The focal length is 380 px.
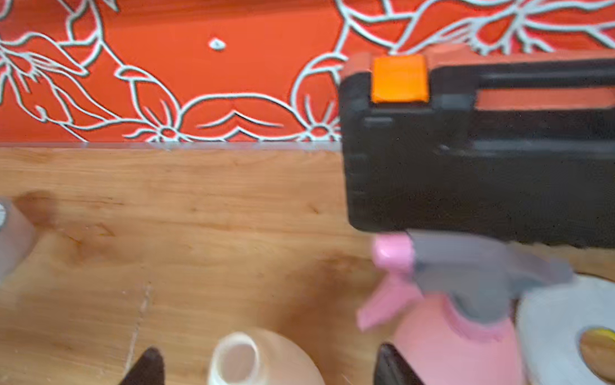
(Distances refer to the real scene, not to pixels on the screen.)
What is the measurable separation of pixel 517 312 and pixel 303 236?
0.658 ft

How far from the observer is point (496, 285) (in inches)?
7.17

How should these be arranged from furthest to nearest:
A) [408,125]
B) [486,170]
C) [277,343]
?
[486,170]
[408,125]
[277,343]

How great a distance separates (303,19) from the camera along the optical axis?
1.330 ft

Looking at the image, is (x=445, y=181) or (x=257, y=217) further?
(x=257, y=217)

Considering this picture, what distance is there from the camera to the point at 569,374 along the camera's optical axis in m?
0.313

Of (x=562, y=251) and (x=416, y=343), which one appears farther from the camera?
(x=562, y=251)

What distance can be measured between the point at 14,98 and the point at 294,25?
0.467 m

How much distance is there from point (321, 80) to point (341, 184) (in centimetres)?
12.2

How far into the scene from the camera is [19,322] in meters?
0.387

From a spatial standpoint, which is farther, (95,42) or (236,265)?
(95,42)

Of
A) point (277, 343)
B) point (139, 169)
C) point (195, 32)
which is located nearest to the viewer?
point (277, 343)

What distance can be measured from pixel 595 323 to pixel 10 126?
80.0 centimetres

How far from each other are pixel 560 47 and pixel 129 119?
1.809ft

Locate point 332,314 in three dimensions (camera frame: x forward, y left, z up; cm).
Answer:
(36.5, -2.1, -10.3)

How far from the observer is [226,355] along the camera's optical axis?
0.209 meters

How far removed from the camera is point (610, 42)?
1.293ft

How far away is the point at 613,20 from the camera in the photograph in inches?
14.84

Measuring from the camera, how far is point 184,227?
17.43 inches

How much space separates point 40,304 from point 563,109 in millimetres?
514

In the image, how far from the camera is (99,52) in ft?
1.516

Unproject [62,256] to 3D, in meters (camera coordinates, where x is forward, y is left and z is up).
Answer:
(0.434, 0.297, -0.071)

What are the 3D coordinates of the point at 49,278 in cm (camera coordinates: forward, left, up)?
(41.7, 30.0, -9.2)
